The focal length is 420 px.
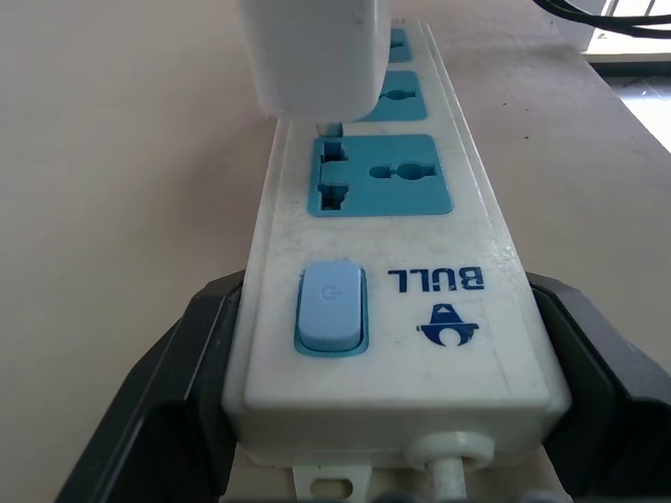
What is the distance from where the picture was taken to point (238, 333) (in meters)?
0.074

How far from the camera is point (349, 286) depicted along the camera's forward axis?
0.076 meters

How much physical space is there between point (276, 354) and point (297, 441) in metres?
0.017

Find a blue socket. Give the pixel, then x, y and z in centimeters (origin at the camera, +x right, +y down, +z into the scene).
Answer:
(380, 176), at (1.1, -2.0, 10.7)

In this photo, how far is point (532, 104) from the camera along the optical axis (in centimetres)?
18.1

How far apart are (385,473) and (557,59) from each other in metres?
0.220

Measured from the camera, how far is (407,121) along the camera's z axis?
11.9 centimetres

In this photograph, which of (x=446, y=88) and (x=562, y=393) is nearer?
(x=562, y=393)

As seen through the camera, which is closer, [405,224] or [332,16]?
[332,16]

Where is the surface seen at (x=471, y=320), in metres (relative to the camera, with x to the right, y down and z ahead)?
(0.024, 0.012, 0.074)

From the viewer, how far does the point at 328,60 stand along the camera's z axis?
0.071 meters

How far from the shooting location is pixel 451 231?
0.291 ft

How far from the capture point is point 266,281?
0.080 m

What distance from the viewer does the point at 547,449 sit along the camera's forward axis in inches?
2.89

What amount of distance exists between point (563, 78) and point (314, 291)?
0.192m

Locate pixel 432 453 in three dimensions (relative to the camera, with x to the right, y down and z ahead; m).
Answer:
(0.016, 0.034, 0.069)

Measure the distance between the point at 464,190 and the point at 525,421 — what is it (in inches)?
2.09

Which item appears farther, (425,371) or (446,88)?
(446,88)
